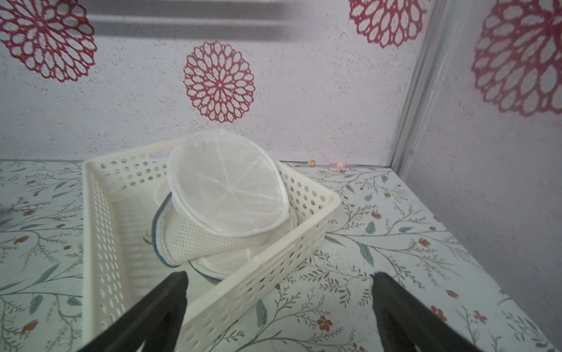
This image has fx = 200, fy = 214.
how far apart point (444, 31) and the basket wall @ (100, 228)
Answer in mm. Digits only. 617
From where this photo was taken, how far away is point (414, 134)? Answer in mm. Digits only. 446
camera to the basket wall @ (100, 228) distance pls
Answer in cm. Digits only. 23.7
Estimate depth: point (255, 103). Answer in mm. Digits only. 495
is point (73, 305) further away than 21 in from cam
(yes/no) No.
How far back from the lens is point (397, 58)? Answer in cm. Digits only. 44.2
